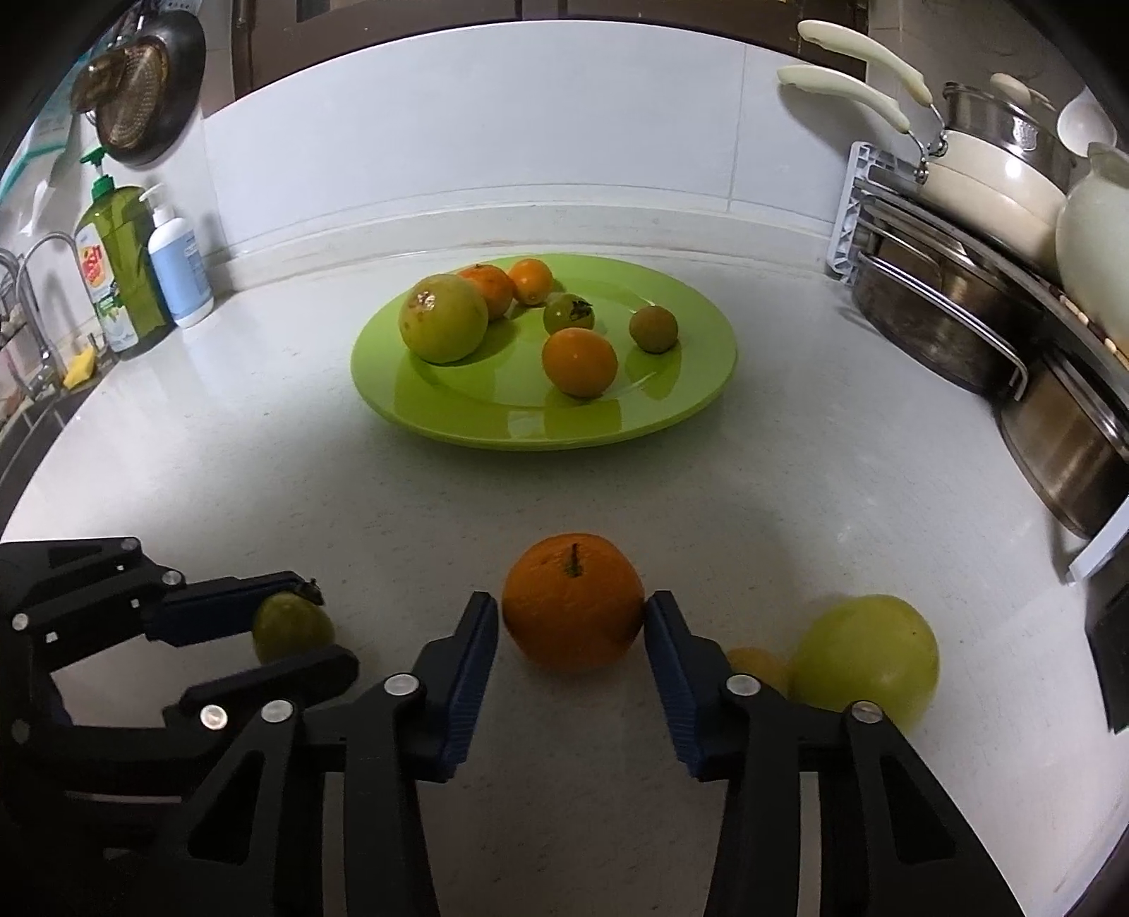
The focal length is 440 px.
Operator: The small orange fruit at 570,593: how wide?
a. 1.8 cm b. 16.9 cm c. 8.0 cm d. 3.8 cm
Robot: d. 3.8 cm
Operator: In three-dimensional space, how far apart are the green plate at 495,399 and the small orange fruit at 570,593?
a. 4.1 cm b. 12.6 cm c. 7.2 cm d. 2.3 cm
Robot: b. 12.6 cm
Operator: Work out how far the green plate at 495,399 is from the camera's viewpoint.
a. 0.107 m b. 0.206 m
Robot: b. 0.206 m
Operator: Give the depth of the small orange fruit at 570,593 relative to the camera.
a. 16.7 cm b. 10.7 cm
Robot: b. 10.7 cm
